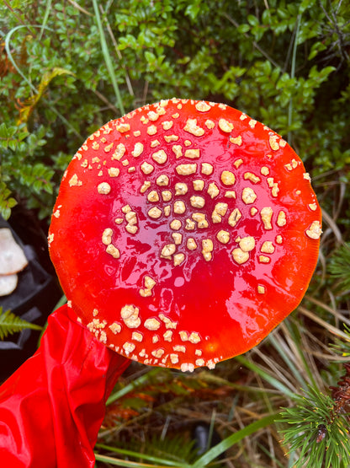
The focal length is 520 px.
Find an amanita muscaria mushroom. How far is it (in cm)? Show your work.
Pixel: (185, 233)
Opposite edges: (76, 314), (294, 152)
Apparent size = √((294 − 76)² + (314 − 152)²) = 272 px
Physical size ≈ 20.0 cm
Distance from the camera = focal length × physical size ÷ apparent size = 520 × 20.0 ÷ 272 = 38.2 cm
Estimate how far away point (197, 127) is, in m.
0.39
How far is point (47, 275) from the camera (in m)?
0.52
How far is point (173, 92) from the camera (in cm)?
51.4
